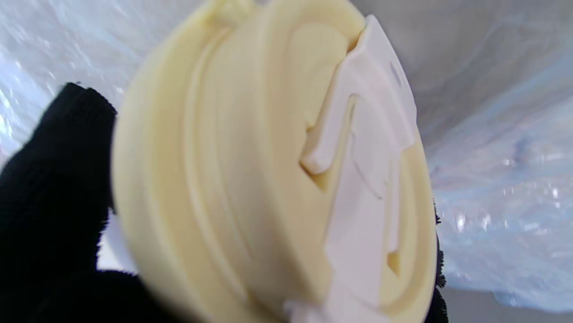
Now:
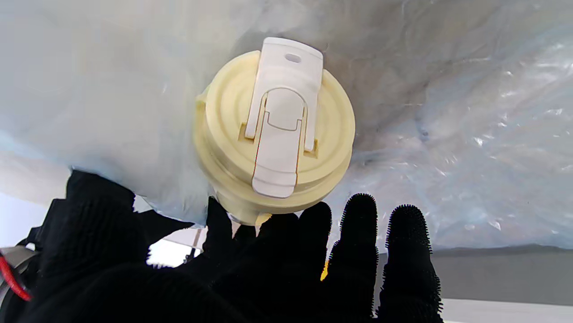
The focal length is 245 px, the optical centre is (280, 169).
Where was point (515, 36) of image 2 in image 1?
out of view
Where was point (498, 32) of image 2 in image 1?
out of view
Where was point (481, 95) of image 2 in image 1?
out of view
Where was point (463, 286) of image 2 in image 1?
out of view
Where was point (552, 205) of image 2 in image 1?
out of view
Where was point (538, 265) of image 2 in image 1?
out of view
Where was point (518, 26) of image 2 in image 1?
out of view
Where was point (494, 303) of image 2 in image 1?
out of view
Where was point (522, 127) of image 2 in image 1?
out of view
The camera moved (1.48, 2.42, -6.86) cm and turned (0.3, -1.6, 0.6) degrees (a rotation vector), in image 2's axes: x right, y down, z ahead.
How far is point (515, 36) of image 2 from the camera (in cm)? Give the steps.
Match in image 1: out of view, so can't triangulate
Depth by eye: about 11.9 cm
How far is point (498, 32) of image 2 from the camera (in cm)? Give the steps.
Match in image 1: out of view, so can't triangulate
Depth by eye: about 11.9 cm
